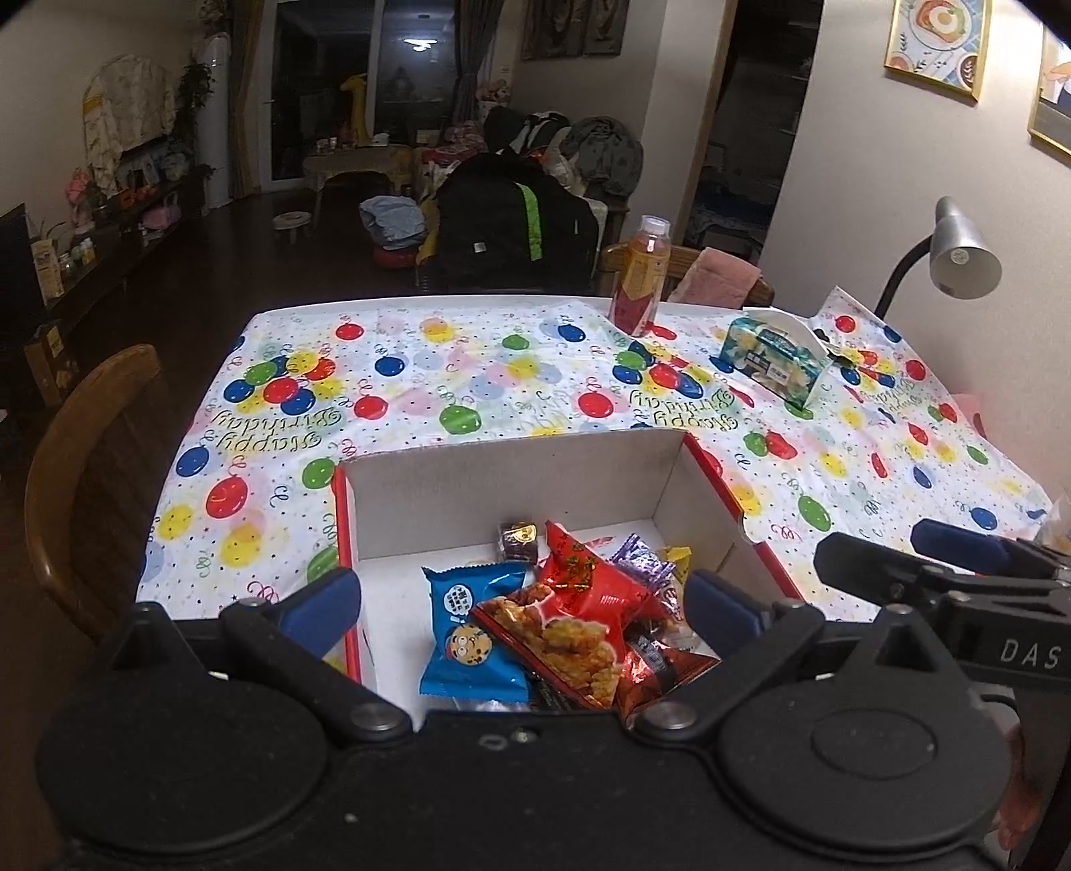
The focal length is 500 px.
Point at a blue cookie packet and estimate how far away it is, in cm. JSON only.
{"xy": [470, 666], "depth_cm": 28.0}
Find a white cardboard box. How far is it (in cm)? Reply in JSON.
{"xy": [414, 509], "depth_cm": 37.2}
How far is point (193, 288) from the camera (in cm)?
227.6
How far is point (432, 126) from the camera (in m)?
4.037
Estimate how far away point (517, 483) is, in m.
0.387
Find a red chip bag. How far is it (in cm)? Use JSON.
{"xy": [563, 624], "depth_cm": 26.9}
